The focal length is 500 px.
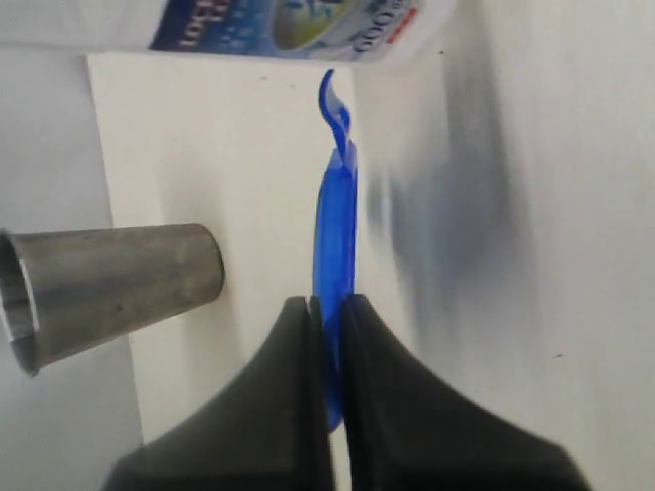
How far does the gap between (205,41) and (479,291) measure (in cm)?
14.3

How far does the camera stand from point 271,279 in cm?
32.1

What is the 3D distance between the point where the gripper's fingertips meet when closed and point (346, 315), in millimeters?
21

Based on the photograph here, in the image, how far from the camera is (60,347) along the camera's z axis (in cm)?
28.4

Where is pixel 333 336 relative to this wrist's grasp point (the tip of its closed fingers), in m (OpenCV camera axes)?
(0.000, -0.010, -0.021)

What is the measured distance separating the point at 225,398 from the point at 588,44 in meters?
0.16

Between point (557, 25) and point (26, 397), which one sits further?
point (26, 397)

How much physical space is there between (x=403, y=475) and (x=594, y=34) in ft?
0.54

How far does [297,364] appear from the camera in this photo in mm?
84

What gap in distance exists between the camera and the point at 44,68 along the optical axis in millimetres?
472

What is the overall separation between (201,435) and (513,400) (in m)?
0.18

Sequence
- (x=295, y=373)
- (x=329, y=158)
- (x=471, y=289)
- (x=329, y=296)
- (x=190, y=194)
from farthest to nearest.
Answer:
(x=190, y=194) → (x=329, y=158) → (x=471, y=289) → (x=329, y=296) → (x=295, y=373)

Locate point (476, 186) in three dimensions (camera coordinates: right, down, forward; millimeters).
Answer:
(61, -14, 205)

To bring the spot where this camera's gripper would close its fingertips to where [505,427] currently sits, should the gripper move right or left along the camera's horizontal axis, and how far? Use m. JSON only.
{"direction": "right", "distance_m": 0.020}

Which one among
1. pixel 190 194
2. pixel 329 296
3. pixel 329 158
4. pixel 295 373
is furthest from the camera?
pixel 190 194

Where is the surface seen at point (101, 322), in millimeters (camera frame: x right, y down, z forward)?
(-131, 59, 298)

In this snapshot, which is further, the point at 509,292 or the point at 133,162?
the point at 133,162

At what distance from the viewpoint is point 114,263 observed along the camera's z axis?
0.30m

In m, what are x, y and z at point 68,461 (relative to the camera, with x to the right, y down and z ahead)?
(-0.249, 0.231, 0.491)

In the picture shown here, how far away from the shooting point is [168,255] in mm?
333

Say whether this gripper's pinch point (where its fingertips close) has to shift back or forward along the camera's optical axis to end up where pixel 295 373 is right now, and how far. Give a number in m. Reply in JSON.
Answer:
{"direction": "back", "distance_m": 0.039}

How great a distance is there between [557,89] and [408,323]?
0.12 meters

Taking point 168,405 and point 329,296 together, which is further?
point 168,405

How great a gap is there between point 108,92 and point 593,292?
438mm

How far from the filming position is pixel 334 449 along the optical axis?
297 mm

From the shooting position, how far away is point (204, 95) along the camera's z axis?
1.145 feet

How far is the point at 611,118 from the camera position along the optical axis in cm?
16.6
